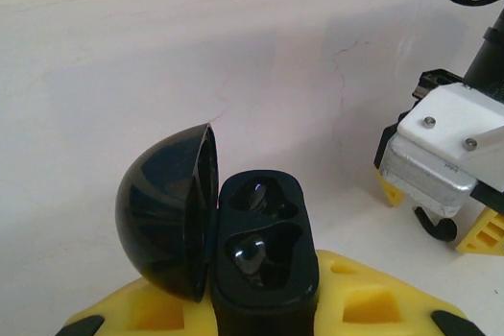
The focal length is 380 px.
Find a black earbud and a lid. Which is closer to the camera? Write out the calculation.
Black earbud: at (444, 231), depth ≈ 26.5 cm
Lid: at (168, 191), depth ≈ 7.4 cm
Depths: 7.4 < 26.5
Closer: lid
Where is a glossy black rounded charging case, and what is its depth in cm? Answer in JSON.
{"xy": [249, 238], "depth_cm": 8.3}
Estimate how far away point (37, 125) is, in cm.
30.3
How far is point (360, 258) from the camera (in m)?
0.25
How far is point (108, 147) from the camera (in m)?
0.29
